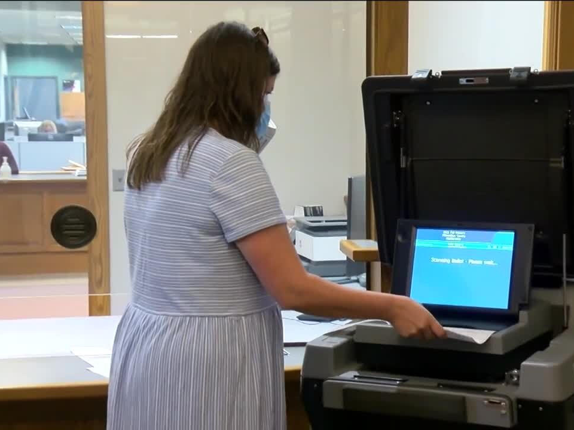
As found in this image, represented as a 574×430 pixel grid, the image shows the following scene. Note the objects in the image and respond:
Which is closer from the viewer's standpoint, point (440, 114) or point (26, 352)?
point (440, 114)

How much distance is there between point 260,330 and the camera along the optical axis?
4.35 feet

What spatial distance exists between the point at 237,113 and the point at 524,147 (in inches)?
24.2

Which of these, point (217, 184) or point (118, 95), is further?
point (118, 95)

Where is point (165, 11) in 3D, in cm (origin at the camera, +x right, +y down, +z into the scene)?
(-38, -64, 265)

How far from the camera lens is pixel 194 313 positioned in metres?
1.28

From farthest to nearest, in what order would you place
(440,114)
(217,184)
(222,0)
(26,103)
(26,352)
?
(222,0)
(26,103)
(26,352)
(440,114)
(217,184)

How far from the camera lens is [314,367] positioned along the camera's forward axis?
4.73 ft

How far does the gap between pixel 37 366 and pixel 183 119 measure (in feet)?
2.81

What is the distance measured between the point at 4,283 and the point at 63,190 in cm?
28

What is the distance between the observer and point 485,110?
1611mm

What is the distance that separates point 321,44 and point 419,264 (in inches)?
40.4

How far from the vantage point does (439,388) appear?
133 centimetres

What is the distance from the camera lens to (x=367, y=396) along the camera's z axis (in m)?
1.37

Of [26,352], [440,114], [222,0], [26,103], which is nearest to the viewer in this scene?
[440,114]

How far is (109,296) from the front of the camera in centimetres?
222

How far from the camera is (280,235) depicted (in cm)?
123

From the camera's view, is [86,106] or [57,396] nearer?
[57,396]

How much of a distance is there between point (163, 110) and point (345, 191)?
1014 millimetres

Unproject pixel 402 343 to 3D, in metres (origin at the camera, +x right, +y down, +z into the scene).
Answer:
(0.20, 0.22, 1.45)

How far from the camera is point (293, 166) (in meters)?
2.32

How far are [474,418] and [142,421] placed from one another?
523 mm

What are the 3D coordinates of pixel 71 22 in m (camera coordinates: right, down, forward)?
(-0.60, -0.54, 2.36)
